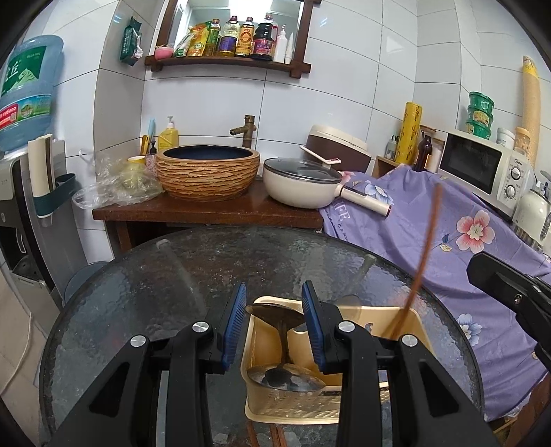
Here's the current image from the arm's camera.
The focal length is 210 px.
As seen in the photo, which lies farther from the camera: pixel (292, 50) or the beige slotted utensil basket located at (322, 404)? Pixel (292, 50).
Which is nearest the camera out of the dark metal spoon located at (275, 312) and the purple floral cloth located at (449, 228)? The dark metal spoon.
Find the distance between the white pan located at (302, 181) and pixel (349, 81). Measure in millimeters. 731 mm.
